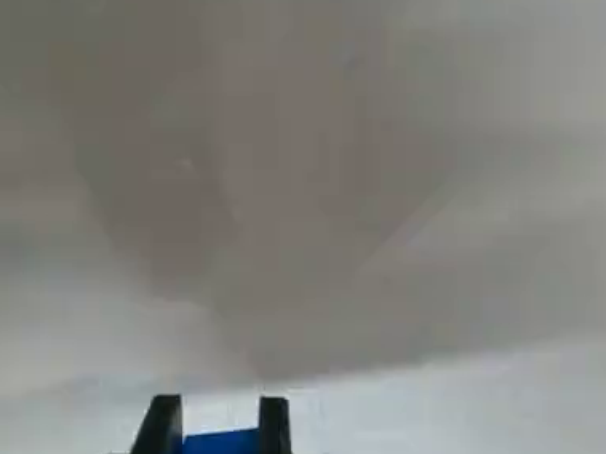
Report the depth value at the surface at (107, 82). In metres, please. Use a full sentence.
The surface at (107, 82) is at a depth of 0.150 metres.

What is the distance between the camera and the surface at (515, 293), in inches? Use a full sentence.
The camera is separated from the surface at (515, 293) by 7.3 inches.

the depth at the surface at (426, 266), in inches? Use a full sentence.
The surface at (426, 266) sits 7.1 inches from the camera.

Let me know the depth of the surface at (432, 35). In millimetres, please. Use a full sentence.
The distance from the camera to the surface at (432, 35) is 152 millimetres.

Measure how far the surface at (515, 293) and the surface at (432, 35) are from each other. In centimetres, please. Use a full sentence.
A straight line from the surface at (515, 293) to the surface at (432, 35) would be 8.0 centimetres long.

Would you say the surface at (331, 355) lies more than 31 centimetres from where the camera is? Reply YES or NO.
NO

